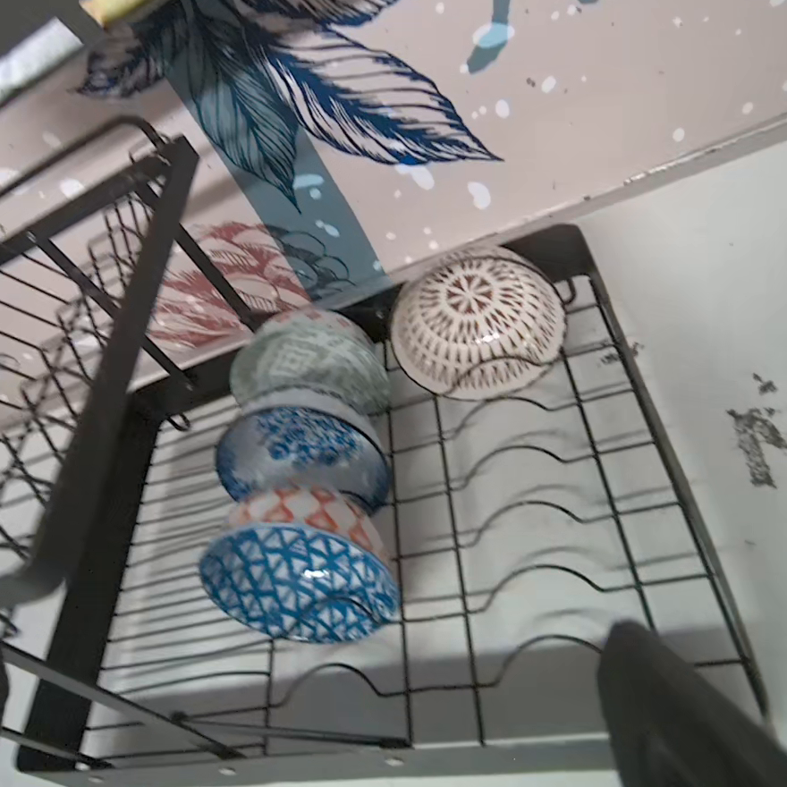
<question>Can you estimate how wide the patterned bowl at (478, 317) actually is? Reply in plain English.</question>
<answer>Close to 11.1 cm.</answer>
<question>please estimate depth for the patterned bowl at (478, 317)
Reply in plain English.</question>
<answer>It's 44.5 cm away.</answer>
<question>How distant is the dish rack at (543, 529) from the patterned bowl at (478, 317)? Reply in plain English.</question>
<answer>14.8 cm</answer>
